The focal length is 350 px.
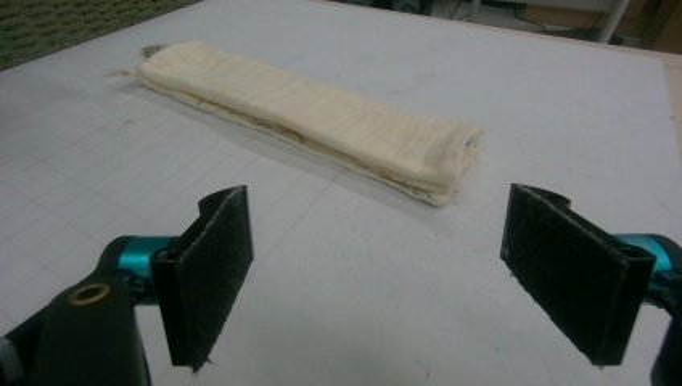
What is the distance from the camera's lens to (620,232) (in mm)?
193

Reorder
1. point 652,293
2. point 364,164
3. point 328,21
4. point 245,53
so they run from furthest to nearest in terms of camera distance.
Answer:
1. point 328,21
2. point 245,53
3. point 364,164
4. point 652,293

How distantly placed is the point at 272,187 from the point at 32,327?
0.543 ft

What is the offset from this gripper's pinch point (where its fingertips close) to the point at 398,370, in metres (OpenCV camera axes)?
(0.015, 0.068, 0.032)

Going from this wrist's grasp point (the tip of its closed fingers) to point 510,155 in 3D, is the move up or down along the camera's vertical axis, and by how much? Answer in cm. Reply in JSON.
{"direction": "up", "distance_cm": 3.3}

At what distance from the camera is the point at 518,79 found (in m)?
0.324

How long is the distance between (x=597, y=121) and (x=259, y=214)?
0.877 ft

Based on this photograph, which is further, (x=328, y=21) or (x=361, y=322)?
(x=328, y=21)

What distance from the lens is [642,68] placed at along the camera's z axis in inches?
13.22

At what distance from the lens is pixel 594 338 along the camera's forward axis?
6.7 cm

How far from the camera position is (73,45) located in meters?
0.406

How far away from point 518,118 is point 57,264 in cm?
32.3

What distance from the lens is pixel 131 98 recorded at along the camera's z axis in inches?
12.29

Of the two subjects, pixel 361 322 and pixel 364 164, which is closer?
pixel 361 322

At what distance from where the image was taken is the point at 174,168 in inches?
9.47

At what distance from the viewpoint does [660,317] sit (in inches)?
6.25

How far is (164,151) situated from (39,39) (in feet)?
0.895

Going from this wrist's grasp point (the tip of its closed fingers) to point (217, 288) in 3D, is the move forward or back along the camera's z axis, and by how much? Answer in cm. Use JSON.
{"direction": "back", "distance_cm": 3.3}

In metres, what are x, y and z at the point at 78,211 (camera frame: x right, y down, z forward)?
(-0.162, 0.012, 0.213)

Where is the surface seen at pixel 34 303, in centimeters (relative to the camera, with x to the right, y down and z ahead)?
(-14.9, 5.4, 16.9)

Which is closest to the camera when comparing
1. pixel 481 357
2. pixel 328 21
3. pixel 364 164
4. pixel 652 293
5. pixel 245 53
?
pixel 652 293

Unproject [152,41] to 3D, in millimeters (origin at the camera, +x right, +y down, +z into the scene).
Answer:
(-225, -181, 414)

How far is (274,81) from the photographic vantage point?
0.283 meters

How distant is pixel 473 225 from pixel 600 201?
0.276 ft

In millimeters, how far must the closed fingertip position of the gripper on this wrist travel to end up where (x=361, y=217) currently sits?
93

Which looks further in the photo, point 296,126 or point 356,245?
point 296,126

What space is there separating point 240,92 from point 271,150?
5.5 cm
